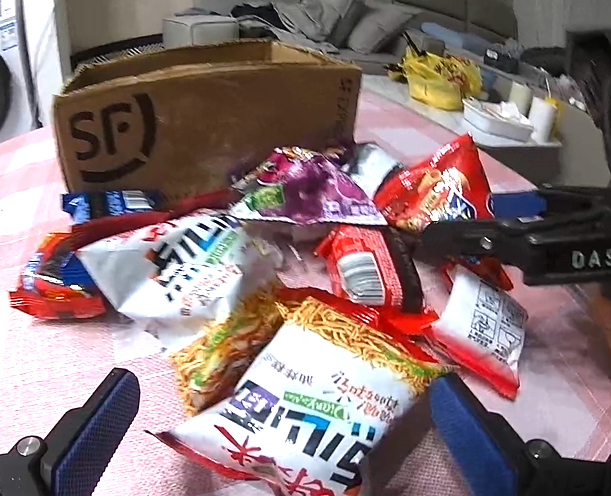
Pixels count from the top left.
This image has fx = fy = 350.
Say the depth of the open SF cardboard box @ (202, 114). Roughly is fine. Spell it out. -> twenty-eight centimetres
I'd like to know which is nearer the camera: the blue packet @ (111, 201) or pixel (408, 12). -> the blue packet @ (111, 201)
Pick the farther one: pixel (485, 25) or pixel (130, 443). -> pixel (485, 25)
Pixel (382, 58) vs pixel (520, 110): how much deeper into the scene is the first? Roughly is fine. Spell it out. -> eighty centimetres
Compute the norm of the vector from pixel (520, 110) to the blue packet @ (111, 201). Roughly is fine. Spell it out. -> one hundred sixty-four centimetres
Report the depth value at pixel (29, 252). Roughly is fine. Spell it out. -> twenty-seven centimetres
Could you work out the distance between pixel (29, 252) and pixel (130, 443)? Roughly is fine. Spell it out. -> twenty-four centimetres
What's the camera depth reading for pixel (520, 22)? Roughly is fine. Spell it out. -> three hundred twenty-nine centimetres
